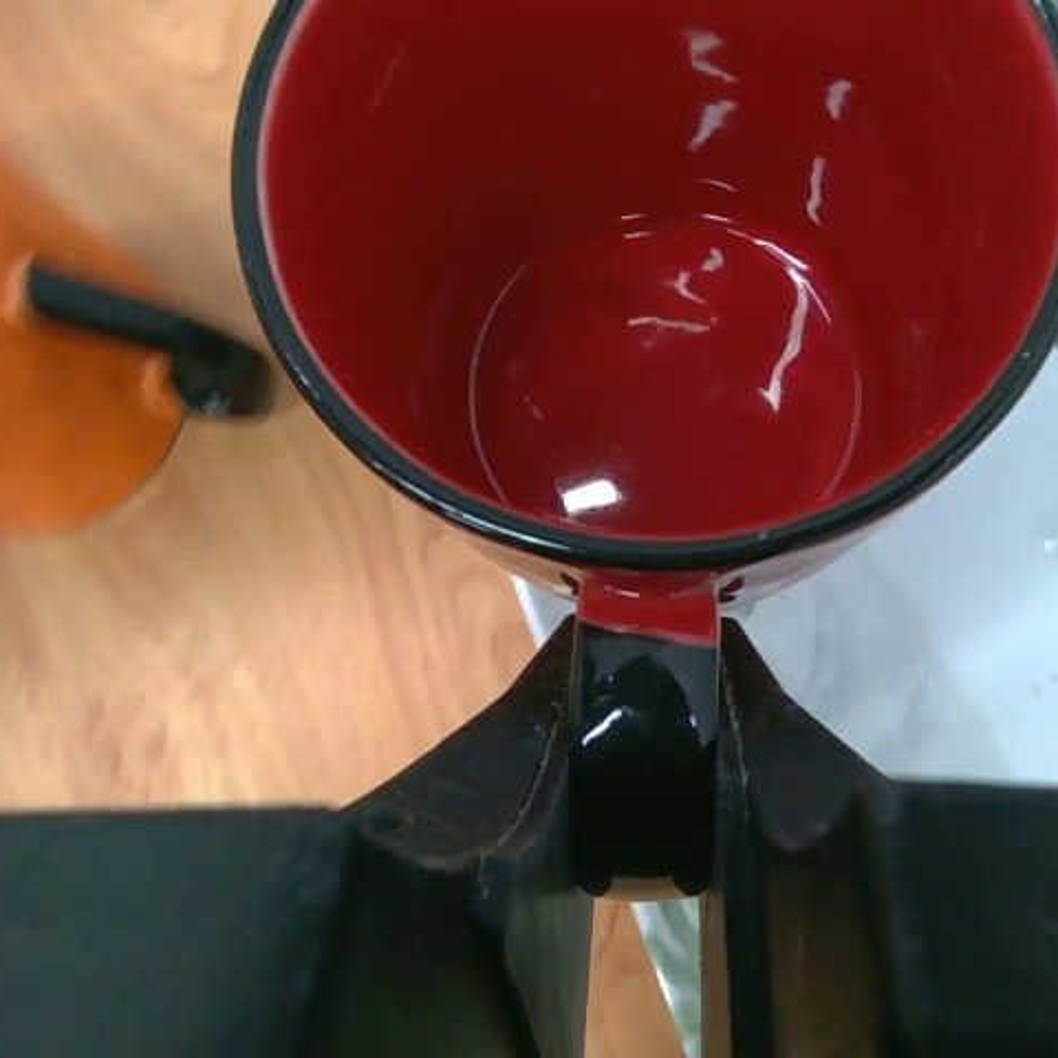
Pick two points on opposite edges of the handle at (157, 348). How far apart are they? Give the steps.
Actual span ≈ 6.1 cm
Edge pixels: (28, 289), (270, 401)
Span in the image = √((270 - 28)² + (401 - 289)²) = 267 px
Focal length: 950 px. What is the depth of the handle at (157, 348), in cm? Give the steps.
Distance = focal length × actual span / span in the image = 950 × 6.1 / 267 = 21.7 cm
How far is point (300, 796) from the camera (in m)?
0.25
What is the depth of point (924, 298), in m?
0.12
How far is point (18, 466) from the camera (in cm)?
21.7
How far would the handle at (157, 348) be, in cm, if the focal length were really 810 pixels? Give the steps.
Distance = focal length × actual span / span in the image = 810 × 6.1 / 267 = 18.5 cm
